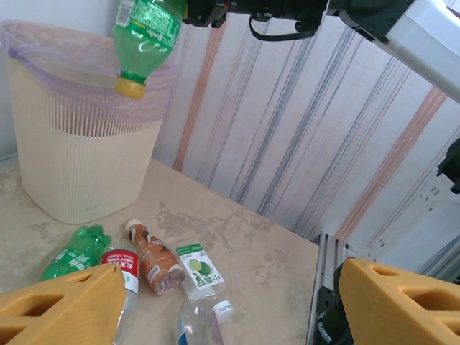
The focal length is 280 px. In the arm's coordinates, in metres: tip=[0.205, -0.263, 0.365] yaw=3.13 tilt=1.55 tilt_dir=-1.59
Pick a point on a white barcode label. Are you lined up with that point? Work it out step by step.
White barcode label: pixel (120, 21)
Spot straight below the gripper: below the picture
Offset right in the picture: about -0.124 m
Offset up in the picture: about 0.232 m
Picture right, in the arm's axes = (cos(yaw), sin(yaw)) = (cos(3.13), sin(3.13)) = (-1.000, 0.012)
Picture up, in the arm's axes = (-sin(yaw), cos(yaw)) = (-0.012, -1.000)
Move = offset right * picture right + offset up * picture up = -0.124 * (-1.000, 0.012) + 0.232 * (-0.012, -1.000) = (0.121, -0.233) m
New position = tip + move = (0.205, -0.263) + (0.121, -0.233) = (0.326, -0.496) m
Length of the move = sqrt(0.121^2 + (-0.233)^2) = 0.263 m
Lined up (within 0.02 m)? 0.263 >= 0.02, so no
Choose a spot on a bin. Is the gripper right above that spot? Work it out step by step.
Bin: pixel (85, 136)
Spot straight below the gripper: below the picture
Offset right in the picture: about -0.191 m
Offset up in the picture: about 0.340 m
Picture right, in the arm's axes = (cos(yaw), sin(yaw)) = (cos(3.13), sin(3.13)) = (-1.000, 0.012)
Picture up, in the arm's axes = (-sin(yaw), cos(yaw)) = (-0.012, -1.000)
Move = offset right * picture right + offset up * picture up = -0.191 * (-1.000, 0.012) + 0.340 * (-0.012, -1.000) = (0.187, -0.342) m
New position = tip + move = (0.205, -0.263) + (0.187, -0.342) = (0.392, -0.605) m
Length of the move = sqrt(0.187^2 + (-0.342)^2) = 0.390 m
Lined up (within 0.02 m)? 0.390 >= 0.02, so no
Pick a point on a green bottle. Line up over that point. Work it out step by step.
Green bottle: pixel (147, 24)
Spot straight below the gripper: below the picture
Offset right in the picture: about -0.098 m
Offset up in the picture: about 0.229 m
Picture right, in the arm's axes = (cos(yaw), sin(yaw)) = (cos(3.13), sin(3.13)) = (-1.000, 0.012)
Picture up, in the arm's axes = (-sin(yaw), cos(yaw)) = (-0.012, -1.000)
Move = offset right * picture right + offset up * picture up = -0.098 * (-1.000, 0.012) + 0.229 * (-0.012, -1.000) = (0.095, -0.230) m
New position = tip + move = (0.205, -0.263) + (0.095, -0.230) = (0.300, -0.493) m
Length of the move = sqrt(0.095^2 + (-0.230)^2) = 0.249 m
Lined up to begin with (within 0.02 m)? 0.249 >= 0.02, so no
